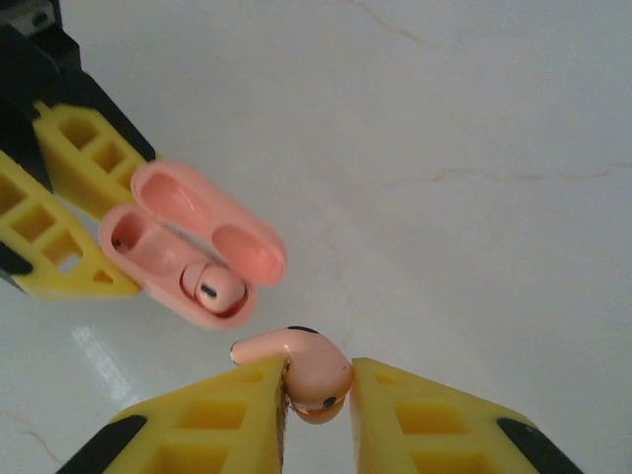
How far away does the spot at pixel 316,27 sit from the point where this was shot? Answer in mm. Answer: 292 mm
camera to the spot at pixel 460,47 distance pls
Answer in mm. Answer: 282 mm
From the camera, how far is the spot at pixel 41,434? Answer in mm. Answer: 219 mm
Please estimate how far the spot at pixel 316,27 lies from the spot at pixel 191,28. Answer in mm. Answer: 97 mm
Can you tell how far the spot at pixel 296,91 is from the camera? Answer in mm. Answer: 277 mm
